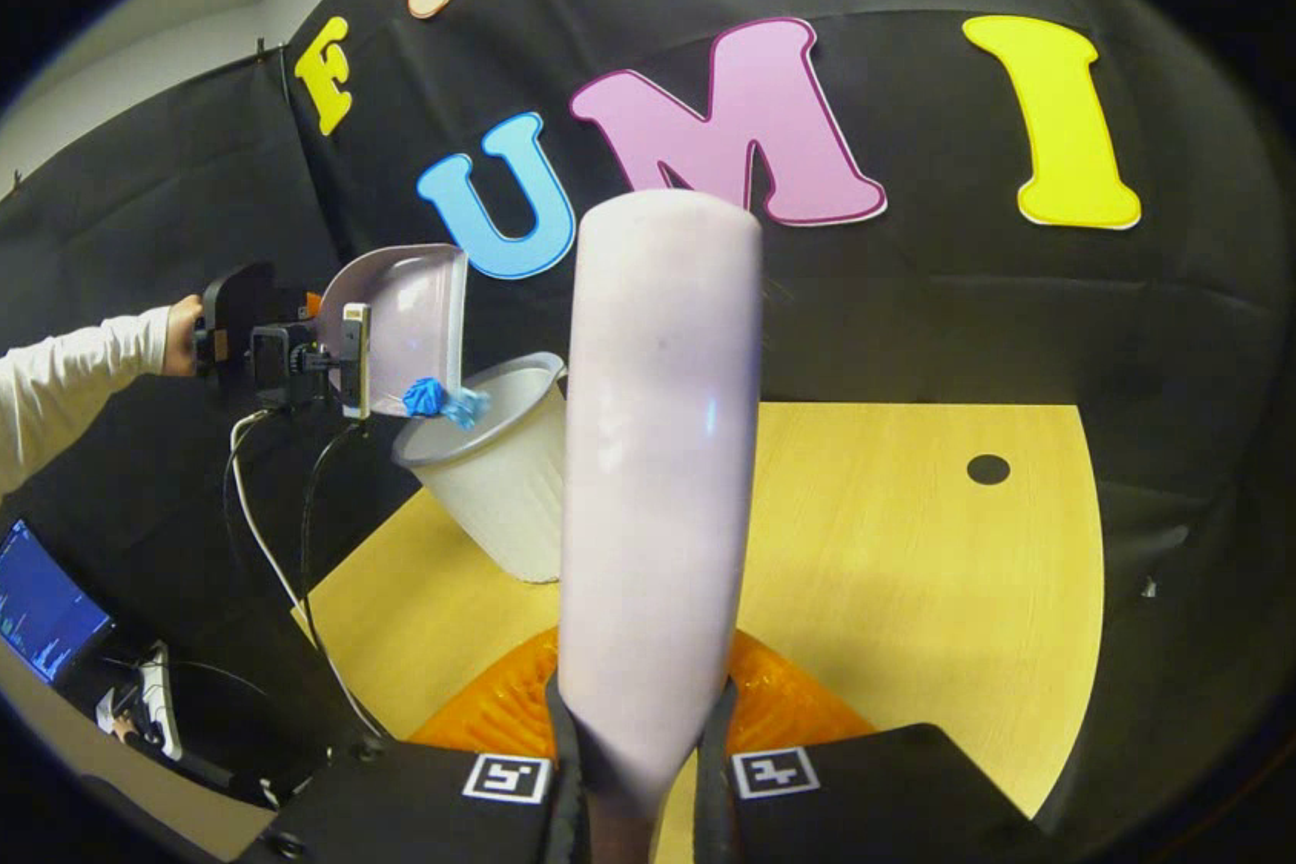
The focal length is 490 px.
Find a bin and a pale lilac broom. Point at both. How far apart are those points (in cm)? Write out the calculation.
Bin: at (499, 474), depth ≈ 42.8 cm
Pale lilac broom: at (651, 474), depth ≈ 8.3 cm
Difference across the image ≈ 12.6 cm
Depth difference = 42.8 − 8.3 = 34.5 cm
Straight-line distance = √(difference across the image² + depth difference²) = √(12.6² + 34.5²) = 36.7 cm
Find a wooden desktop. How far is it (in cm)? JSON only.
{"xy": [914, 580], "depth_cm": 35.9}
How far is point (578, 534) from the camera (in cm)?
8.9
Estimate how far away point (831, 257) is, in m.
0.515
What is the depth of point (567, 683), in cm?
9.0
